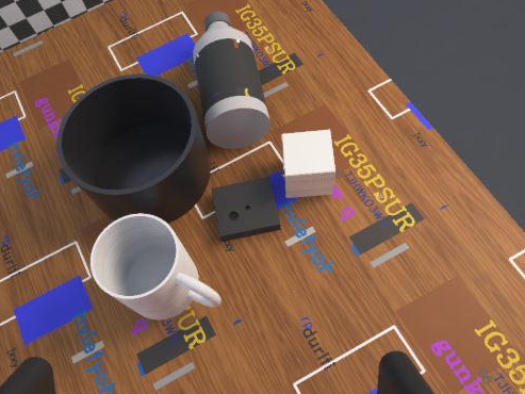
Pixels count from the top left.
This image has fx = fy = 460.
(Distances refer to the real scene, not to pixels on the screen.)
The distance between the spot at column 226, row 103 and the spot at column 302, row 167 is 97 millimeters.
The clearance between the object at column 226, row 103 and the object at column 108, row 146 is 4 millimeters.
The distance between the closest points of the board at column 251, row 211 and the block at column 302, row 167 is 12 millimeters.
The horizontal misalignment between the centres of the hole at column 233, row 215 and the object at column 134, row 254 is 95 millimeters.
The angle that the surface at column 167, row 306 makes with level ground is 89°.
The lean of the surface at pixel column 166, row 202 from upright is 1°.
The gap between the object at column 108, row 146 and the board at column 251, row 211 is 10 millimeters.
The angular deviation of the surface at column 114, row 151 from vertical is 90°.
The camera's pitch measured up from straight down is 28°.
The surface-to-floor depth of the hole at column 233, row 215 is 5 millimeters.
